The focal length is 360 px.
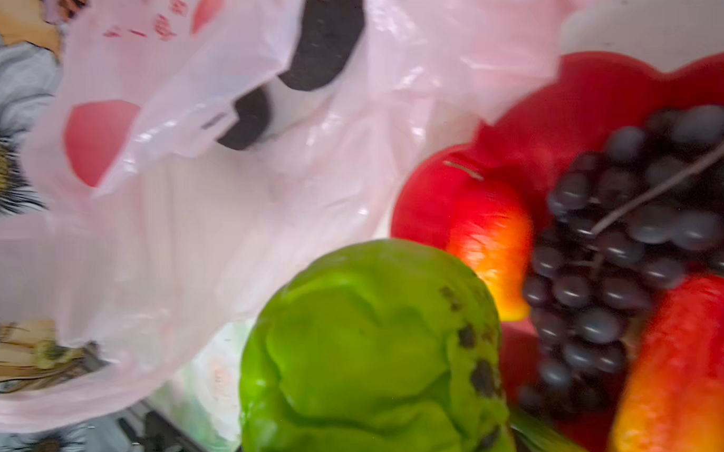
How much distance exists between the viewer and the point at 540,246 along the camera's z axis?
184 millimetres

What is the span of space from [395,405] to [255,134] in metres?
0.324

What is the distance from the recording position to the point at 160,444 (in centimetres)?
47.7

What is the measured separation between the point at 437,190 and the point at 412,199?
1.7 centimetres

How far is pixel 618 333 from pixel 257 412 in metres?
0.171

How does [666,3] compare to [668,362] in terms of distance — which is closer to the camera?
[668,362]

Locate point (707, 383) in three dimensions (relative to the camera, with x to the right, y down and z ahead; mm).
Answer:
(152, 65, 144)

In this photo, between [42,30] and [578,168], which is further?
[42,30]

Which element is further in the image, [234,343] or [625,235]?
[234,343]

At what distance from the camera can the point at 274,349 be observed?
0.070m

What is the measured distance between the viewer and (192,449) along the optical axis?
0.453 meters

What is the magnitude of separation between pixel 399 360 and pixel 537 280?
0.149 m

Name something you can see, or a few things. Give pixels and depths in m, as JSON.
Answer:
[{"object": "wrinkled lime", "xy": [379, 387], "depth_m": 0.063}]

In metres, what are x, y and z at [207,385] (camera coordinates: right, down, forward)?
(-0.186, 0.183, 0.435)

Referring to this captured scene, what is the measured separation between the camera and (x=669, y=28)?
18.5 cm

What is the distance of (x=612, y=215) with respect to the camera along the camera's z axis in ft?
0.507

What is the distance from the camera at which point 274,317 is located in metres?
0.074

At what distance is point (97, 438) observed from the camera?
621mm
